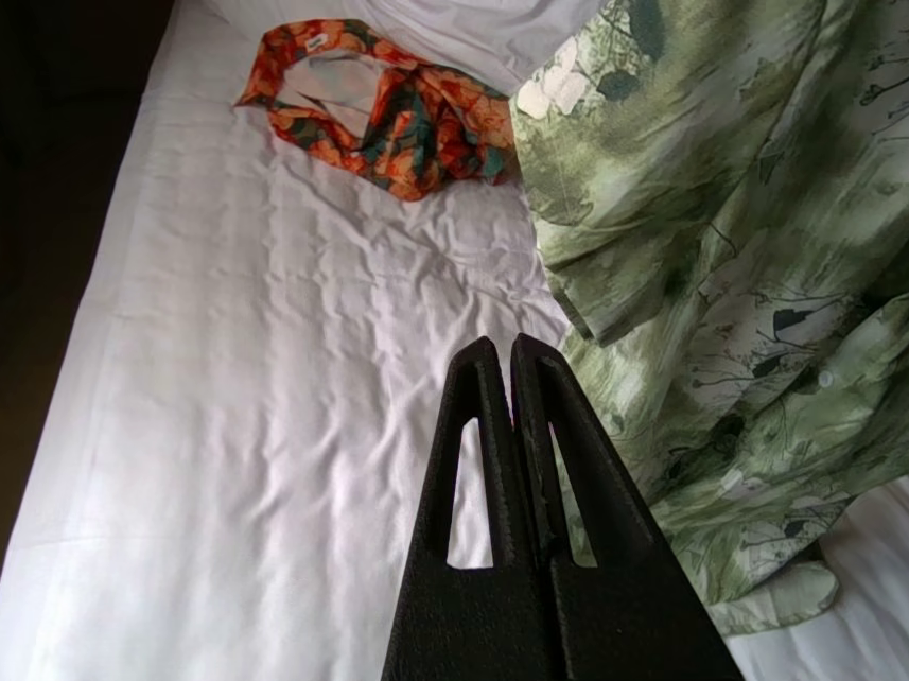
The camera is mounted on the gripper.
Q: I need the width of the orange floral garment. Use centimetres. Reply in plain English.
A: The orange floral garment has a width of 20.2 cm.
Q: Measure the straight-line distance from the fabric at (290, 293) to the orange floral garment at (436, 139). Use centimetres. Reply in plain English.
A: The actual distance between the fabric at (290, 293) and the orange floral garment at (436, 139) is close to 33.1 cm.
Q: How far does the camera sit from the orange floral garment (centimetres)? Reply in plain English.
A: Looking through the camera, the orange floral garment is about 99.8 cm away.
